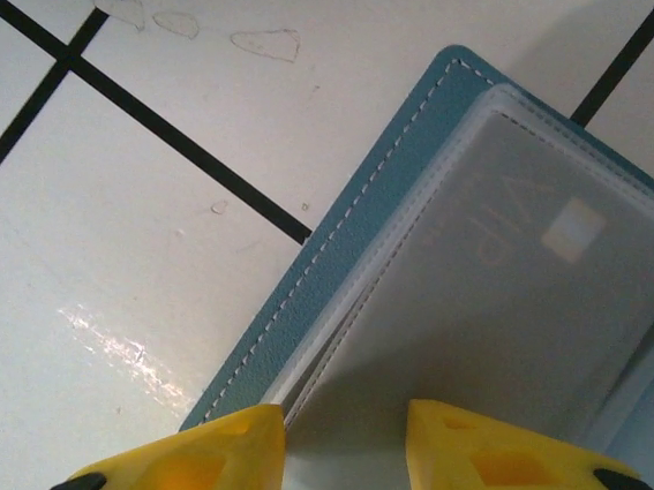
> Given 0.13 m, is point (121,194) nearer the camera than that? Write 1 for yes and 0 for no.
1
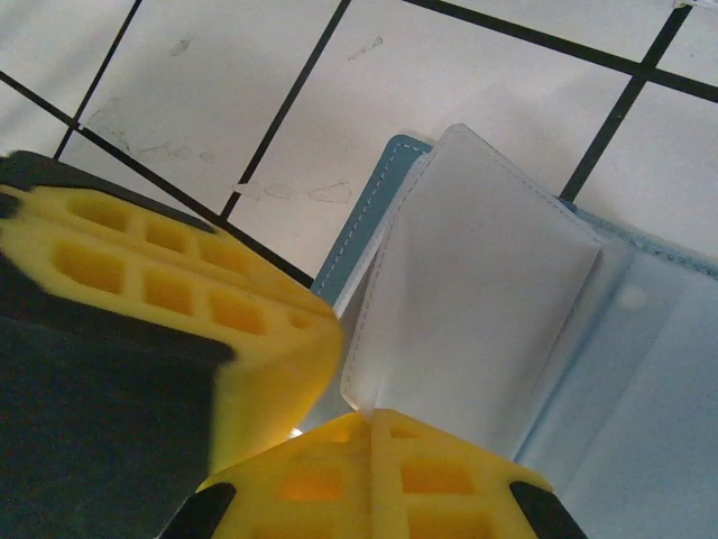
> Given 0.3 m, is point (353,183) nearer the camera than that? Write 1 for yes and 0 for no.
1
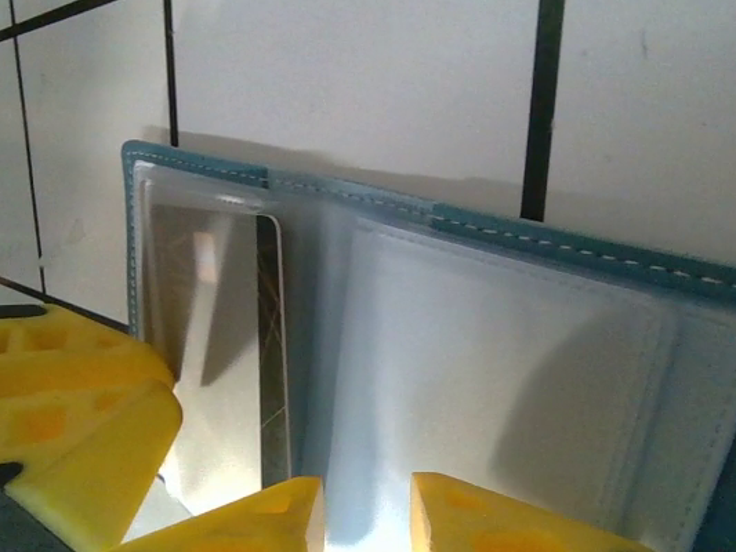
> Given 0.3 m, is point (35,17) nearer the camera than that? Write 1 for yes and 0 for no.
1
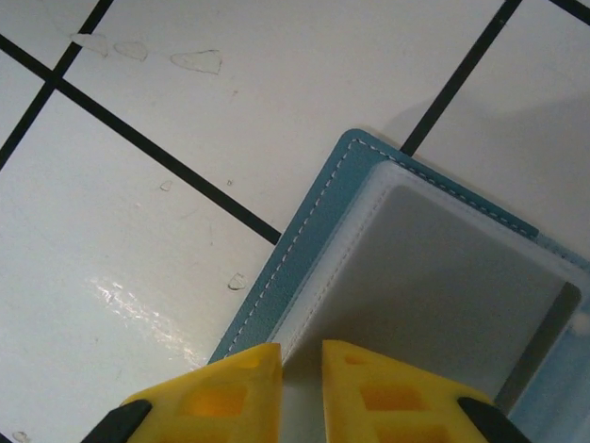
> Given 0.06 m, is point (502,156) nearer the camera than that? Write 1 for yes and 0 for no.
0
